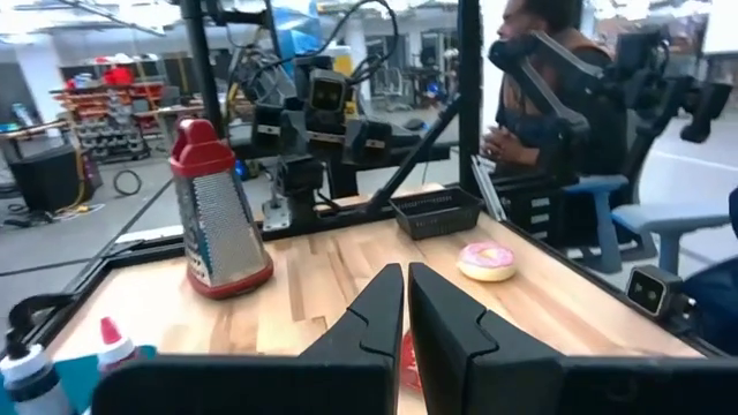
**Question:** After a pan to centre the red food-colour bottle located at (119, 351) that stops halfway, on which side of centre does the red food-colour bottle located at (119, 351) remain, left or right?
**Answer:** Left.

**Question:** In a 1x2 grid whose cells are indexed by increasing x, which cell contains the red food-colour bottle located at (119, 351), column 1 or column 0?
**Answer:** Column 0.

